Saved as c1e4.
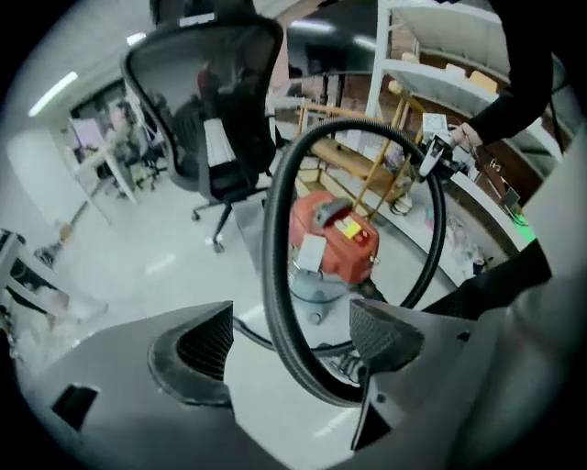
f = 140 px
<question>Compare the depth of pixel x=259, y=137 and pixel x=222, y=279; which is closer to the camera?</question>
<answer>pixel x=259, y=137</answer>
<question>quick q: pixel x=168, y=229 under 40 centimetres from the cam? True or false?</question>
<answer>False</answer>
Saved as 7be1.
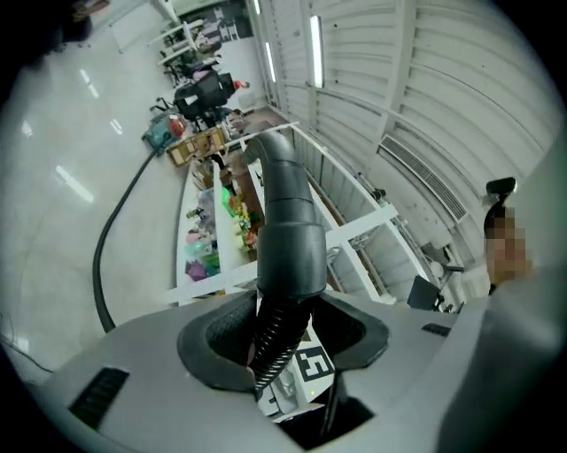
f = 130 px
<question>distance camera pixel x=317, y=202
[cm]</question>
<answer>104.6</answer>
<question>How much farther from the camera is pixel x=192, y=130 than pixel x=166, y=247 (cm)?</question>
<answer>138.0</answer>
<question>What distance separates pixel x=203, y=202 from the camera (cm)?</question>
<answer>159.7</answer>
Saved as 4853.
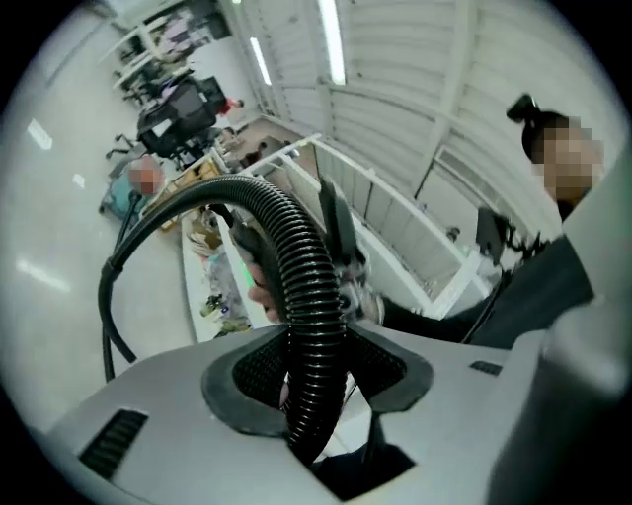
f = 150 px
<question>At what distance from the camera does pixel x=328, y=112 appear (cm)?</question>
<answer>217.7</answer>
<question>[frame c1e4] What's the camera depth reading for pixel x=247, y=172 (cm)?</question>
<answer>52.8</answer>
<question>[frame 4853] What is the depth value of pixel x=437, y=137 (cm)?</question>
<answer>101.1</answer>
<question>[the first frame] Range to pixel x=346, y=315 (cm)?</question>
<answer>58.6</answer>
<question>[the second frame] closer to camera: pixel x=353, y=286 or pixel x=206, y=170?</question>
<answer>pixel x=353, y=286</answer>
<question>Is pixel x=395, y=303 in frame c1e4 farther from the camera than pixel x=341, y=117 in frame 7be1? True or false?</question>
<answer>False</answer>
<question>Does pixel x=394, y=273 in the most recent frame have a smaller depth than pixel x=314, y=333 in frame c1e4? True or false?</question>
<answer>False</answer>
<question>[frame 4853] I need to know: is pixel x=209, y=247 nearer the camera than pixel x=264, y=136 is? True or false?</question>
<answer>True</answer>
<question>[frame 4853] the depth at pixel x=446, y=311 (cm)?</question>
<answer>66.7</answer>
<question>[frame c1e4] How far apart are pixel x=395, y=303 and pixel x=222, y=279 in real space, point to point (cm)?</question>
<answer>95.6</answer>
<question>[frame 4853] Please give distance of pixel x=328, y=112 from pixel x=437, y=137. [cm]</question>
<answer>209.7</answer>
